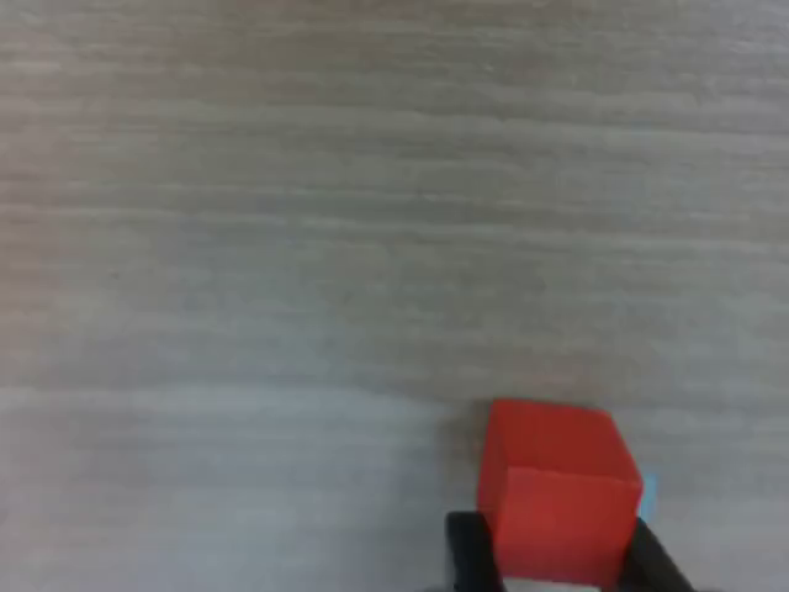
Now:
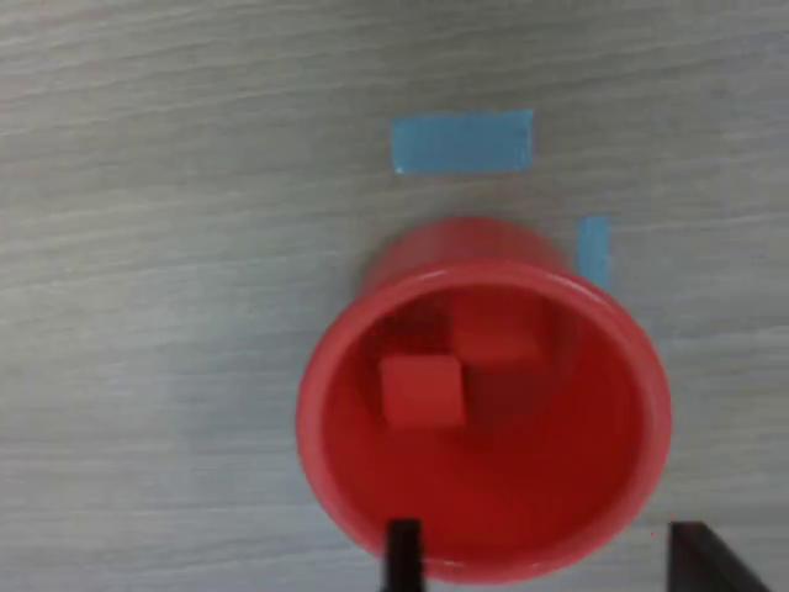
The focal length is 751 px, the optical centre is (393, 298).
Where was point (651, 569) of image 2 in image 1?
out of view
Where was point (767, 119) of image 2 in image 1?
[87, 45]
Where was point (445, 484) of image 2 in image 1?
out of view
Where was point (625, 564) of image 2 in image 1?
out of view
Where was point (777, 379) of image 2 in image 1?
[175, 466]
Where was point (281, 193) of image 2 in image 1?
out of view
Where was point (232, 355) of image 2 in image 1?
out of view
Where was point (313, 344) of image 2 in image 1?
out of view
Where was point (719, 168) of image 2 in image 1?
[25, 119]
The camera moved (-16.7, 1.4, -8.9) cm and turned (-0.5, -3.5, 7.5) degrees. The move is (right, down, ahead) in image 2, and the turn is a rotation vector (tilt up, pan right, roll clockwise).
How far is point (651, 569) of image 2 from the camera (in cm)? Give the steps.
Match in image 1: out of view, so can't triangulate
Estimated depth ~ 29.9 cm
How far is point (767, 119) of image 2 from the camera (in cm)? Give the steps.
Match in image 1: (87, 45)
Lens distortion: small
With the camera's turn undone = (87, 45) rotated by (0.5, 3.5, -7.5) degrees = (109, 82)
Parallax in x = 109 - 767 = -658 px
Pixels from centre = 109 - 393 = -284 px
Depth = (focal length * move right - pixels from centre * move ahead) / parallax = (751 * (-16.7) - (-284) * (-8.9)) / (-658) = (-12541.7 - 2527.6) / (-658) = -15069.3 / (-658) = 22.9 cm
